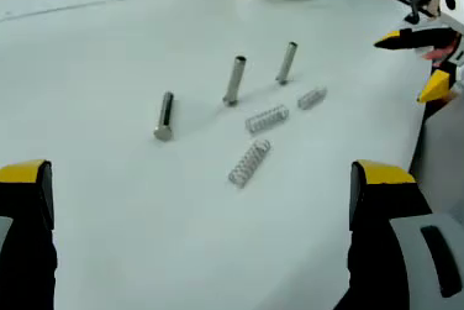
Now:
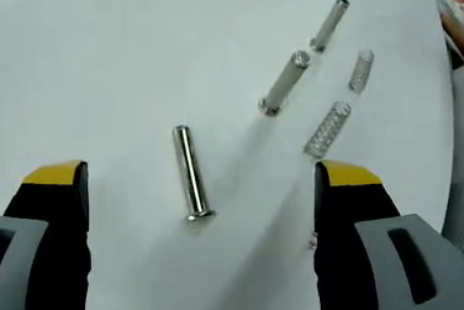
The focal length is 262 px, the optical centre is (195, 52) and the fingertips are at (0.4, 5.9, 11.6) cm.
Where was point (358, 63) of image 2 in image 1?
[309, 92]
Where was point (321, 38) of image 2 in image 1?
[282, 75]
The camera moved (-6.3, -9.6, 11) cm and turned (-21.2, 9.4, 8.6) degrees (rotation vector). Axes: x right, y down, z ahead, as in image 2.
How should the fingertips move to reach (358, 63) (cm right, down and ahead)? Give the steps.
Match in image 1: (309, 92)
Lens distortion: too large to triangulate
Depth by eye ~ 21.5 cm
Right of the camera ~ 15.6 cm
Down from the camera ~ 1.0 cm
From the fingertips = (right, down, depth) - fingertips = (15.6, 1.0, 21.5) - (0.4, 5.9, 11.6) = (15.2, -4.9, 9.9) cm
Would the fingertips close on that exact spot? no
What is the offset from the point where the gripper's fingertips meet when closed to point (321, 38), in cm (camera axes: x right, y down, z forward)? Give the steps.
Match in image 1: (282, 75)
Lens distortion: too large to triangulate
Depth by eye ~ 22.0 cm
Right of the camera ~ 11.6 cm
Down from the camera ~ -1.3 cm
From the fingertips = (right, down, depth) - fingertips = (11.6, -1.3, 22.0) - (0.4, 5.9, 11.6) = (11.2, -7.2, 10.4) cm
Would the fingertips close on that exact spot? no
